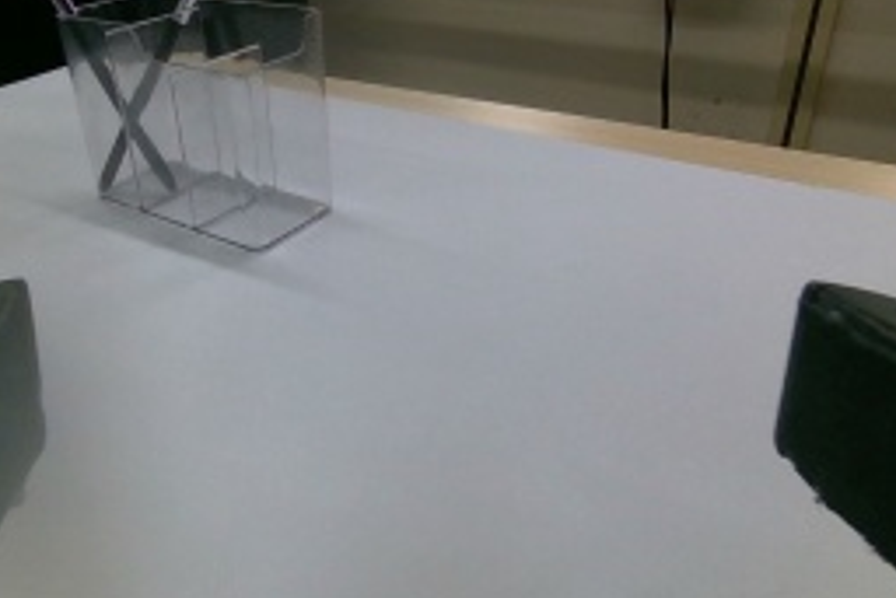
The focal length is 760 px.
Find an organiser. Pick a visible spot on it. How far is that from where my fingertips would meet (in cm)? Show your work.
Where the fingertips would meet: pixel (398, 298), depth ≈ 11.2 cm
Organiser: pixel (201, 110), depth ≈ 33.0 cm
Forward = object depth − fingertip depth = 33.0 − 11.2 = 21.8 cm
Right of the fingertips ≈ -6.8 cm
Down from the fingertips ≈ -6.9 cm
Distance = √(forward² + right² + down²) = √(21.8² + (-6.8)² + (-6.9)²) = 23.9 cm
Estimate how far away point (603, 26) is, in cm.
144.5
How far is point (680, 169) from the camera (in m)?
0.401
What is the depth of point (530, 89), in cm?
157.9
